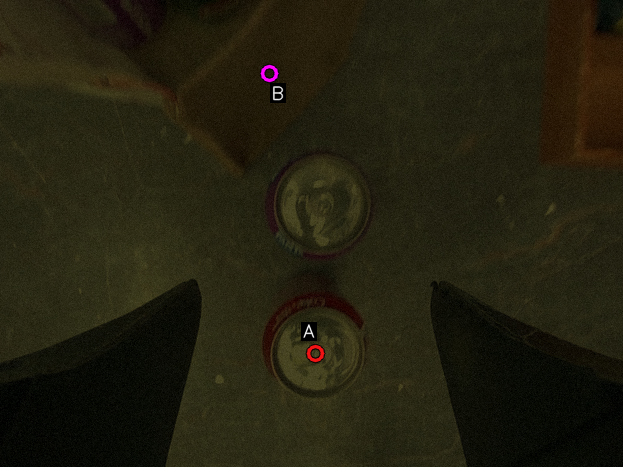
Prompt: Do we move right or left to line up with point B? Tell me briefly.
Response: Left for point B.

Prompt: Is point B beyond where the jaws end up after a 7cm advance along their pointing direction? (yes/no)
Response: yes

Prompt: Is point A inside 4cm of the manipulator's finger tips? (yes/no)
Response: no

